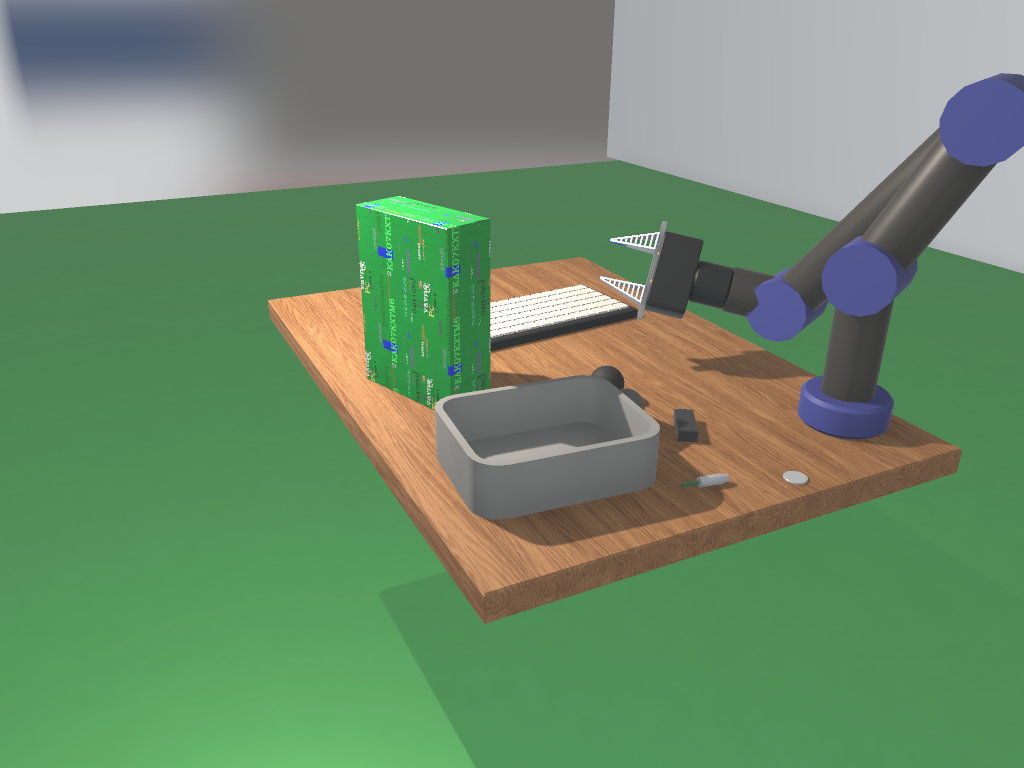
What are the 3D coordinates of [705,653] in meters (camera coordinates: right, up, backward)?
(0.356, -0.495, -1.601)

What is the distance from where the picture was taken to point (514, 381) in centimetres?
103.3

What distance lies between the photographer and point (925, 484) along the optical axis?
215.4 centimetres

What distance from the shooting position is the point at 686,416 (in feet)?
3.028

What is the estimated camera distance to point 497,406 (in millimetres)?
887

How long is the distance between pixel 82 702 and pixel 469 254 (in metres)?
1.126

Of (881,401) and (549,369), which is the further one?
(549,369)

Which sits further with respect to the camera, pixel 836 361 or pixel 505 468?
pixel 836 361

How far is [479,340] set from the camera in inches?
36.98

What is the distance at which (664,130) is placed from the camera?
18.479ft

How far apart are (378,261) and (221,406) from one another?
67.65 inches

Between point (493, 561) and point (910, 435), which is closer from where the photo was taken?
point (493, 561)

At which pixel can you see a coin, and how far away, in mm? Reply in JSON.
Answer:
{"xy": [795, 477], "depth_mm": 833}

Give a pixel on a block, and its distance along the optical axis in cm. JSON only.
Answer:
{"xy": [685, 425], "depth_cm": 90.4}

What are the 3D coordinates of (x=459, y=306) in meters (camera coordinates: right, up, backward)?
(-0.054, 0.080, -0.901)

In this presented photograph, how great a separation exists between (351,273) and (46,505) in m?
1.850

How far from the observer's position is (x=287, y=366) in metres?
2.777

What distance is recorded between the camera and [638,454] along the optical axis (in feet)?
2.606

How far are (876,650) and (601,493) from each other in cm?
108.3
